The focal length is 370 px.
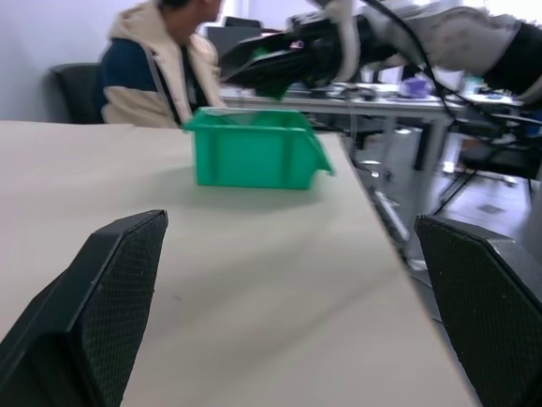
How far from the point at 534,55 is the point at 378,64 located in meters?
0.134

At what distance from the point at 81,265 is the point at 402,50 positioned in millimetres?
363

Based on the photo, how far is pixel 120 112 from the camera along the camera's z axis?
0.919m

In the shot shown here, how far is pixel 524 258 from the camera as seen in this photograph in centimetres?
6.9

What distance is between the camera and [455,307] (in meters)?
0.081

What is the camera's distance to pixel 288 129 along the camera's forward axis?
0.411 m

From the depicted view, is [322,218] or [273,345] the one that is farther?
[322,218]

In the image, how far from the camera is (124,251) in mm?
73

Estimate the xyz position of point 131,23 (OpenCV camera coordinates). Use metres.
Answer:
(-0.339, -0.437, 0.883)

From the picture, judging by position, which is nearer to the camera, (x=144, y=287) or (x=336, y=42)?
(x=144, y=287)

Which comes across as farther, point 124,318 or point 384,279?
point 384,279

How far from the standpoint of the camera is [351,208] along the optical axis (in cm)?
43.0

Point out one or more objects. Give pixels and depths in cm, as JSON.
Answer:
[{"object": "hooded jacket", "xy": [168, 70], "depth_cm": 90.1}]

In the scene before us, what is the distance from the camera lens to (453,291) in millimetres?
82

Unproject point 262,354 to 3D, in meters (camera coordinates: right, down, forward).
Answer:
(-0.005, 0.088, 0.216)

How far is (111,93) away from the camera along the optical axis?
0.900 metres

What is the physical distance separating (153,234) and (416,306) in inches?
9.32
